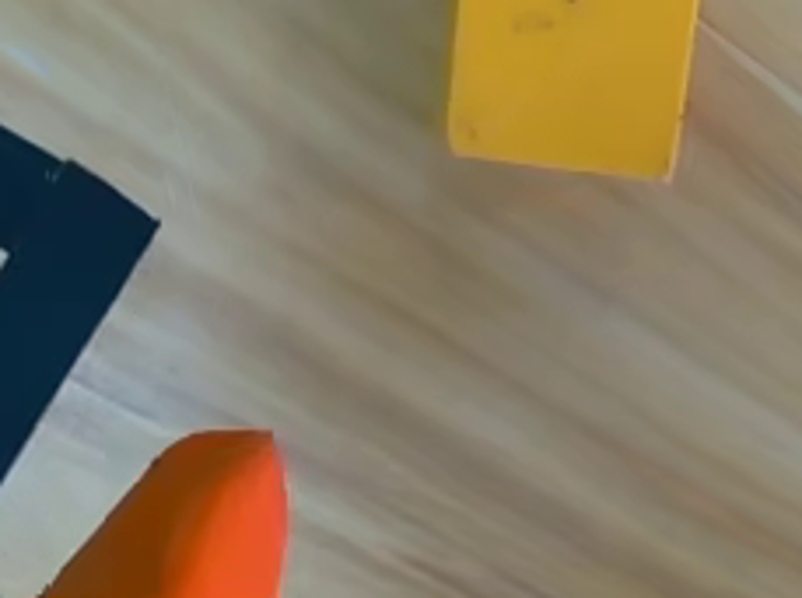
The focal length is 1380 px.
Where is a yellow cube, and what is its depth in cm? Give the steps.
Position in the image: (576, 40)
Endpoints: (449, 26), (692, 58)
Size in pixels = √((692 − 449)² + (58 − 26)²) = 245 px
Actual size ≈ 4.0 cm
Distance = focal length × actual size ÷ size in pixels = 1380 × 4.0 ÷ 245 = 22.5 cm
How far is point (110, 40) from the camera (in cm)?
24.4
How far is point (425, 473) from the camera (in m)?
0.276
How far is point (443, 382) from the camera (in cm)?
27.2
